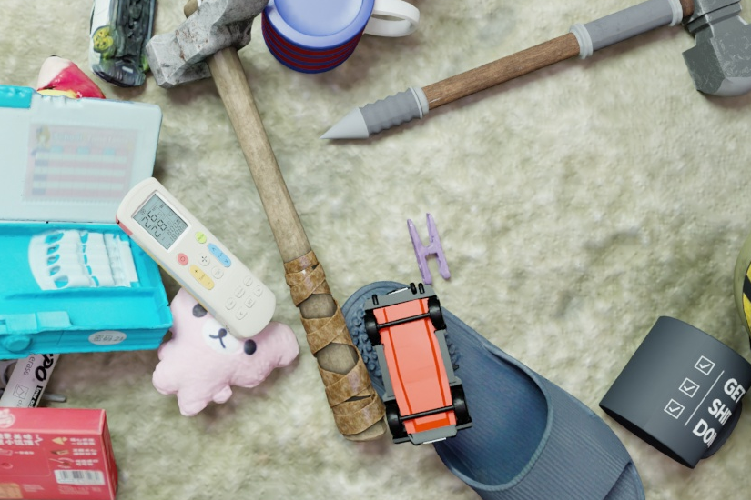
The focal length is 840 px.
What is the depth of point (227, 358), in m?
0.548
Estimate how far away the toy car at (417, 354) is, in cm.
53.6
